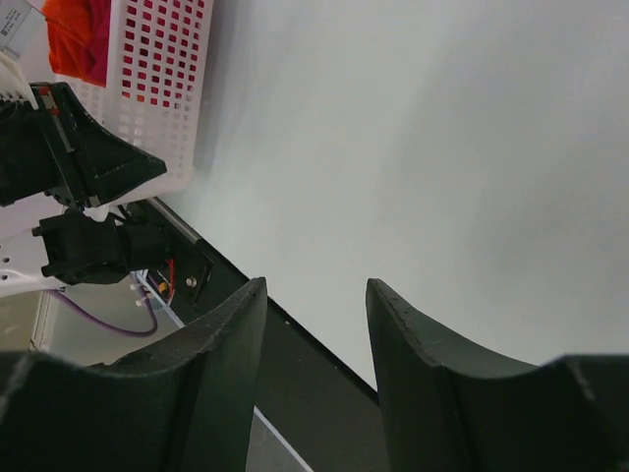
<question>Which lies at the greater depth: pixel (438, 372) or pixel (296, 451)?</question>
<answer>pixel (296, 451)</answer>
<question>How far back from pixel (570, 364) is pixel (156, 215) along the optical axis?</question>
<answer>52.0 cm</answer>
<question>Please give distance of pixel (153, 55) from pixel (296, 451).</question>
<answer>45.9 cm</answer>
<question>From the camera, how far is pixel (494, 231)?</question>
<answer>30.2 cm</answer>
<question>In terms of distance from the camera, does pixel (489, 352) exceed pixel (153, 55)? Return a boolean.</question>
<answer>false</answer>
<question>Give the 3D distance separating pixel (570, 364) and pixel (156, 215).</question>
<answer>58.0 cm</answer>
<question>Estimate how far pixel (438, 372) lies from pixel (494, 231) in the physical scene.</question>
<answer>27.2 cm</answer>
